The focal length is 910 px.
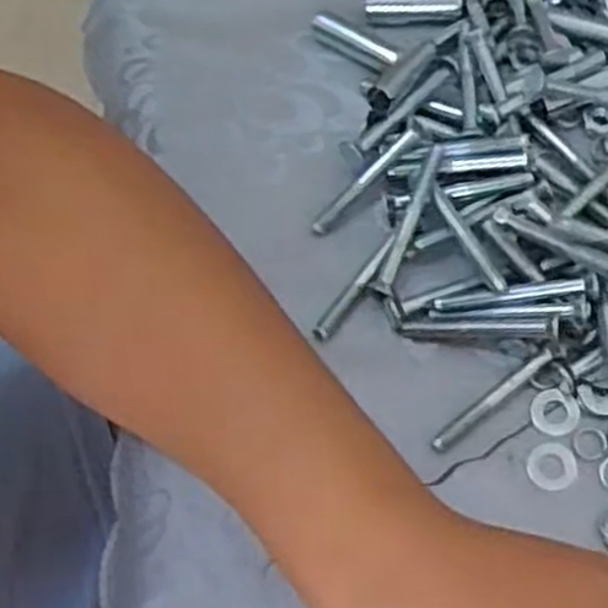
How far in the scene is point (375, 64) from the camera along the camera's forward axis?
1.189ft

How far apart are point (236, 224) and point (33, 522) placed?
215mm

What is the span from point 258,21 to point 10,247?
0.156 metres

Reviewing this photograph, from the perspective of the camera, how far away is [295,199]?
34.1 centimetres

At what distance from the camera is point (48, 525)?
467 mm

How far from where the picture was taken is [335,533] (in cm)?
22.3

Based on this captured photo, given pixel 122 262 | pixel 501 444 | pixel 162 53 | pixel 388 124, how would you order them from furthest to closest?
1. pixel 162 53
2. pixel 388 124
3. pixel 501 444
4. pixel 122 262

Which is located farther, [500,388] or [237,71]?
[237,71]

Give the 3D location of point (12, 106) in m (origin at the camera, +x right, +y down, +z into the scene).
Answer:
(-0.094, -0.064, 0.313)

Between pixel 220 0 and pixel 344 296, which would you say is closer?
pixel 344 296

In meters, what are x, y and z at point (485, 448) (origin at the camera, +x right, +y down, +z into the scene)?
(0.061, 0.049, 0.298)

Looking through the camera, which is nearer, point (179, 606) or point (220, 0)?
point (179, 606)

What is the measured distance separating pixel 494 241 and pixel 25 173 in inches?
6.08

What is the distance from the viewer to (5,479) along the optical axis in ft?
1.538

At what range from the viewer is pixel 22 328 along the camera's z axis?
297 millimetres

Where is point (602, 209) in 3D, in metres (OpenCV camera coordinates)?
(0.111, -0.035, 0.326)

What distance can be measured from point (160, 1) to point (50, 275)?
16.2cm

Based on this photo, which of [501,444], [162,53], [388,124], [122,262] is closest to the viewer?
[122,262]

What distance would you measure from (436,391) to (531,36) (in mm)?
155

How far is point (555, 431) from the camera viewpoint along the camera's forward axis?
0.981 ft

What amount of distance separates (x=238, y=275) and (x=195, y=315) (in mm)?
25

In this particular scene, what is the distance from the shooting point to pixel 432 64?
35.3 centimetres

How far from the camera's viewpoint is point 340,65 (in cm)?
36.7
